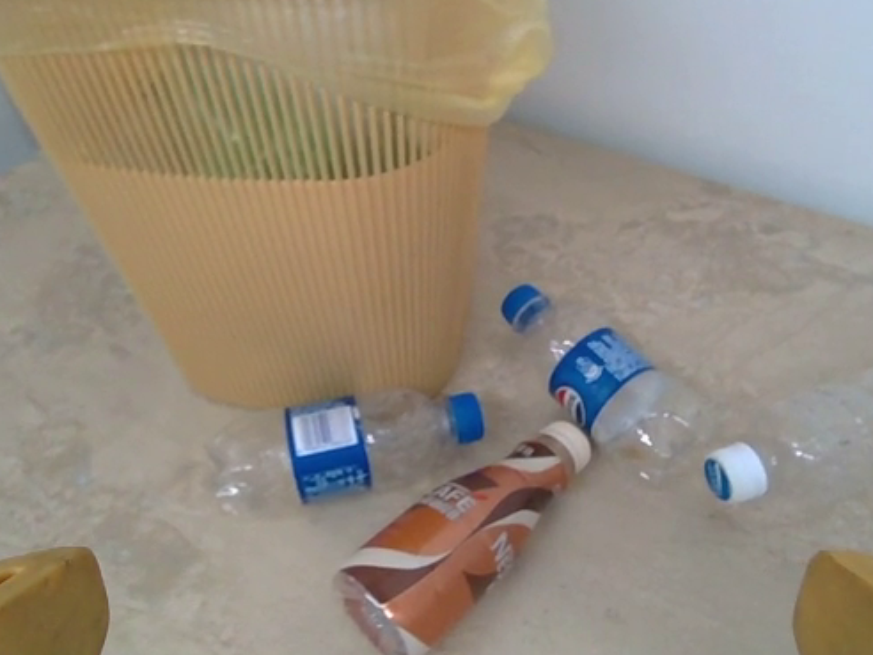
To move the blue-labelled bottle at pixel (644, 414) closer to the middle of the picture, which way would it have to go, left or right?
left
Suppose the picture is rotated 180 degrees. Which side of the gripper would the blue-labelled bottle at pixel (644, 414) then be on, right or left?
left
